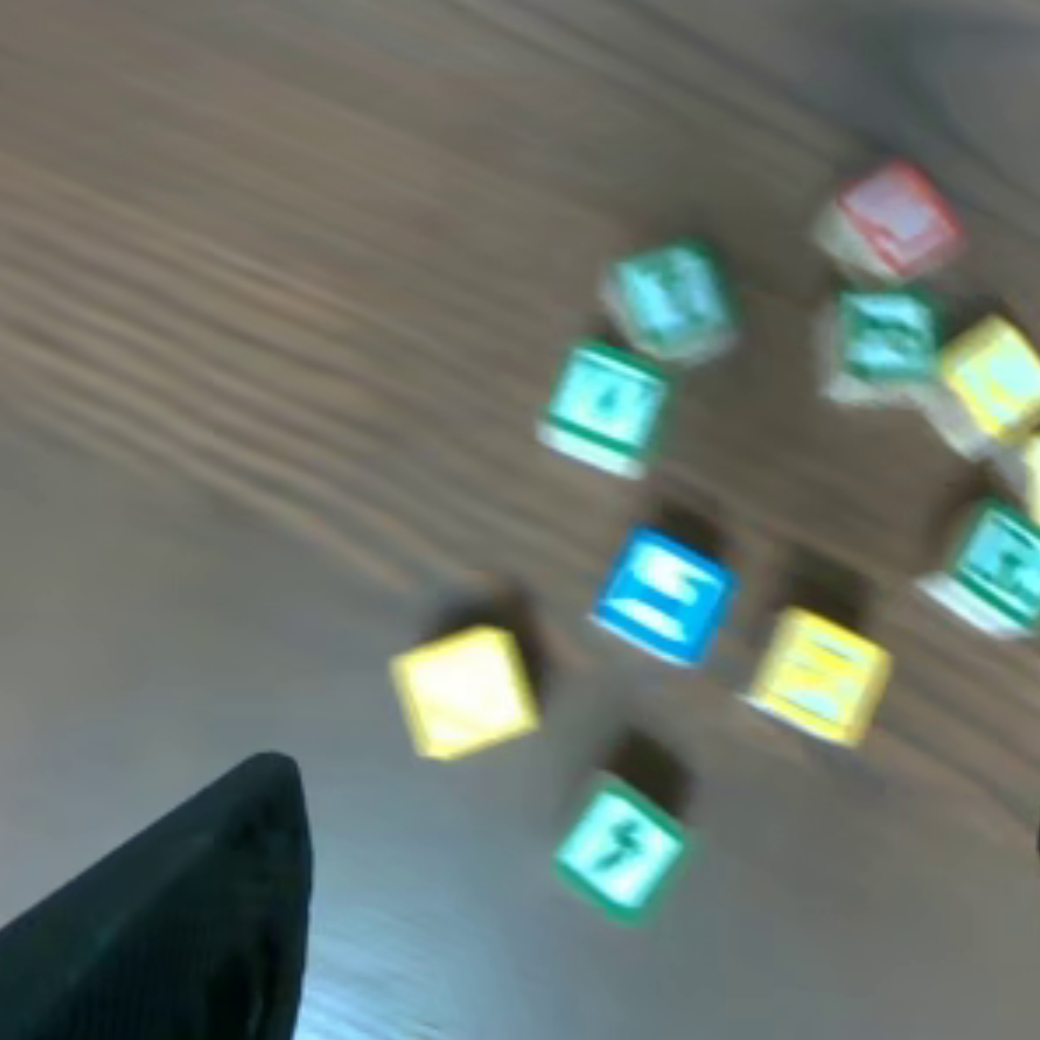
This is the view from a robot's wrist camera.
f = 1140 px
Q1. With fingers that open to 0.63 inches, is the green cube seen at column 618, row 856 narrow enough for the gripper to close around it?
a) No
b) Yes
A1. a

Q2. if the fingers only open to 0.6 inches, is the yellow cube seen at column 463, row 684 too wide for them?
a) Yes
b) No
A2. a

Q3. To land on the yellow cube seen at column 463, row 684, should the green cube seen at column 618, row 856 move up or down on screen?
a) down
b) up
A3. b

